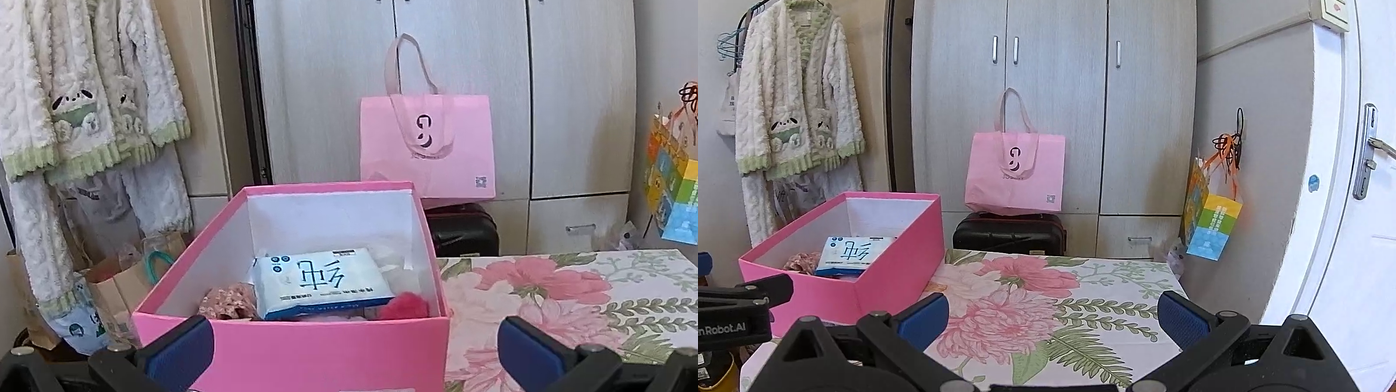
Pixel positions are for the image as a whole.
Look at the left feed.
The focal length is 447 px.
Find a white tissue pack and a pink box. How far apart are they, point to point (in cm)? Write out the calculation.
White tissue pack: at (320, 284), depth ≈ 39.5 cm
Pink box: at (286, 368), depth ≈ 26.6 cm
Offset in the image plane ≈ 3.7 cm
Depth offset = 39.5 − 26.6 = 12.9 cm
Total distance = √(offset in the image plane² + depth offset²) = √(3.7² + 12.9²) = 13.4 cm
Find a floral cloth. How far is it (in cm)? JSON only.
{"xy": [584, 303], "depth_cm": 43.3}
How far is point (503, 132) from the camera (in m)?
1.126
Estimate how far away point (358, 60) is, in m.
1.075
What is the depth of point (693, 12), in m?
0.736
